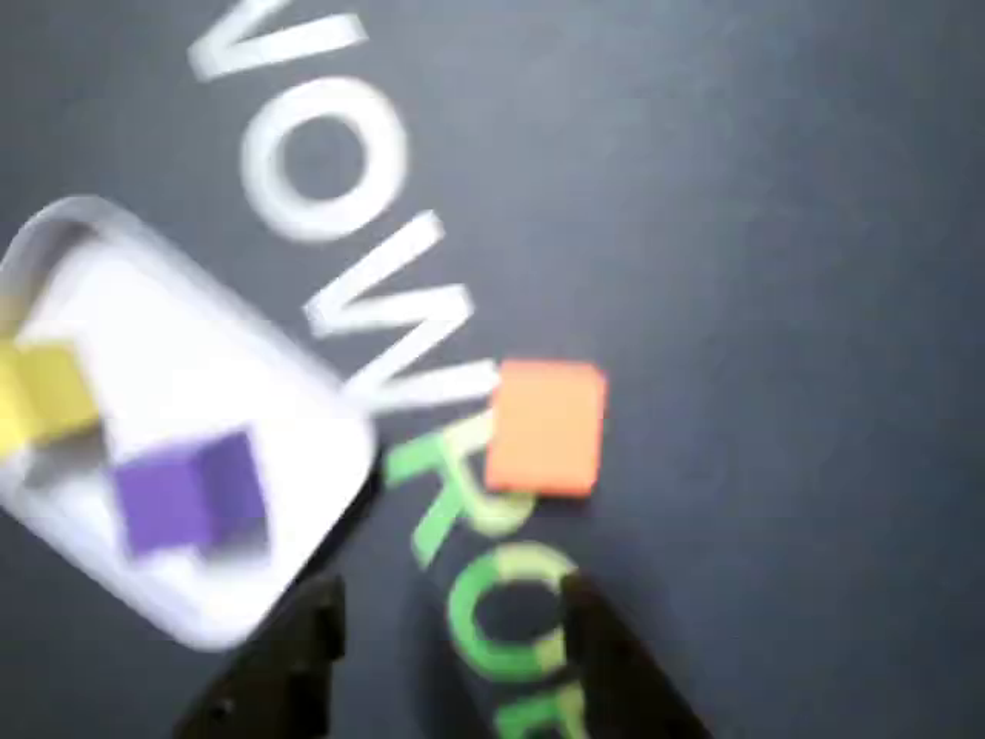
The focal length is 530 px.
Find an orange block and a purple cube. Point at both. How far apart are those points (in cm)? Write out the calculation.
Orange block: at (548, 404), depth ~ 12.9 cm
Purple cube: at (193, 493), depth ~ 13.3 cm
Difference in the image plane ~ 9.1 cm
Depth difference = 13.3 - 12.9 = 0.4 cm
Total distance = sqrt(difference in the image plane**2 + depth difference**2) = sqrt(9.1**2 + 0.4**2) = 9.1 cm
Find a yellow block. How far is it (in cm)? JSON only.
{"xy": [46, 399], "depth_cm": 14.4}
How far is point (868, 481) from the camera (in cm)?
14.4
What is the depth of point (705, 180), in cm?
13.7
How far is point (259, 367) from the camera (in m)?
0.153
